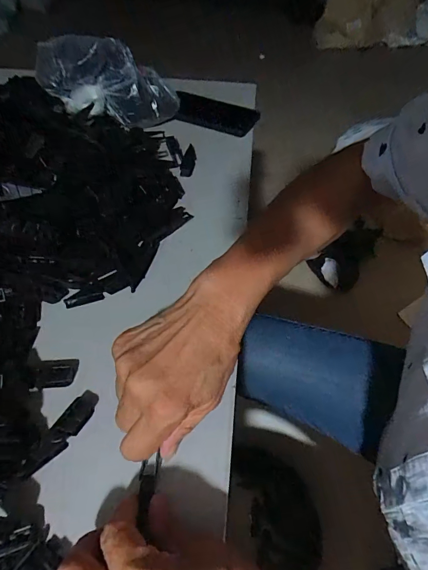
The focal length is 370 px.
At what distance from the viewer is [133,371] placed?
0.23 metres

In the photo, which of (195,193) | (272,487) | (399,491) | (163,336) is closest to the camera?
(163,336)

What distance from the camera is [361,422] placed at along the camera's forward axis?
42.2 centimetres

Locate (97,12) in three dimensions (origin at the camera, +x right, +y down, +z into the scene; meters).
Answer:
(-0.133, -0.312, 0.419)

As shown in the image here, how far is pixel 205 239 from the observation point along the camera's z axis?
431 mm

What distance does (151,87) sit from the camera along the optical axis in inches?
21.50

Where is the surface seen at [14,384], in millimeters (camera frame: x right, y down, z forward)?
(-158, 79, 291)

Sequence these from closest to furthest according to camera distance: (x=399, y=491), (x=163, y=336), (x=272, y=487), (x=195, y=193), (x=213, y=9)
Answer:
(x=163, y=336)
(x=399, y=491)
(x=213, y=9)
(x=195, y=193)
(x=272, y=487)

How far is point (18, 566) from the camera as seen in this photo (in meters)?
0.22

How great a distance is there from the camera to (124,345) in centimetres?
25.1

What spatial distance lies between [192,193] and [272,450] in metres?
0.60

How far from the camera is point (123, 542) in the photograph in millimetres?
193

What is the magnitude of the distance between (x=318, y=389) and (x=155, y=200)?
0.29 meters

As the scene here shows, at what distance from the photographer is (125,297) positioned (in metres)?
0.38

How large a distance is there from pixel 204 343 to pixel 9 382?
0.17 meters

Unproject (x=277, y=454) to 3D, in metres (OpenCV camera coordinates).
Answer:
(0.138, 0.370, 0.799)

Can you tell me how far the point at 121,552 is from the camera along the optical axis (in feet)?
0.62

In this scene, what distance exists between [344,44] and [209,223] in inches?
11.64

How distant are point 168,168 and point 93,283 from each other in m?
0.22

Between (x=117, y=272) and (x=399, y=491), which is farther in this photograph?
(x=117, y=272)

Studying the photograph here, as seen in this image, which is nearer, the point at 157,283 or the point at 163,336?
the point at 163,336

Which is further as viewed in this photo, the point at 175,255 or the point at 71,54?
the point at 71,54
